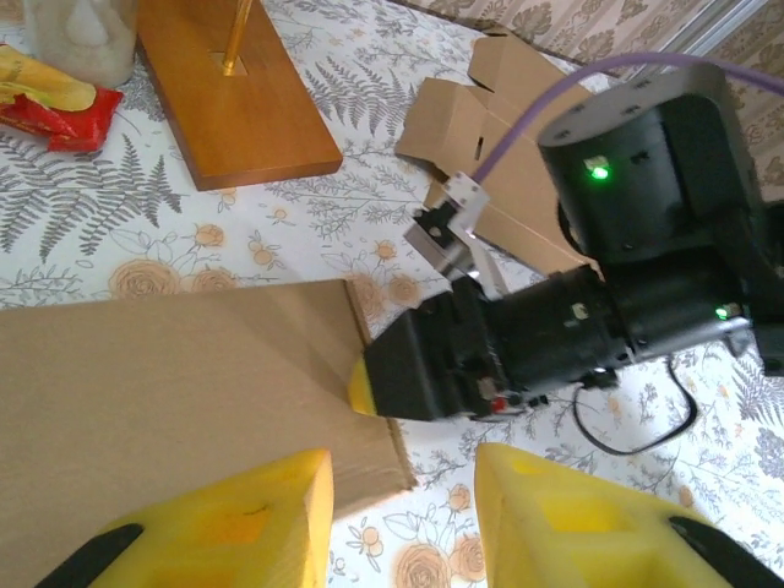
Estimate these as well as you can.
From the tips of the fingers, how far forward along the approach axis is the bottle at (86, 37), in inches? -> approximately 10.9 inches
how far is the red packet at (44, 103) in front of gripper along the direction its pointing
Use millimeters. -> approximately 232 millimeters
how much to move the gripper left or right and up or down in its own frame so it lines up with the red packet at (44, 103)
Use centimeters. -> left 21.1 centimeters, then up 5.2 centimeters
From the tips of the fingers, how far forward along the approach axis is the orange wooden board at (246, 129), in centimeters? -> approximately 31.5 centimeters
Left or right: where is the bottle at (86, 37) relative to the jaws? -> left
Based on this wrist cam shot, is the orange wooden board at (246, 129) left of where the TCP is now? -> yes
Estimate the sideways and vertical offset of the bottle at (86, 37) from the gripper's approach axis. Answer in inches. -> left 8.0 inches, then up 3.5 inches
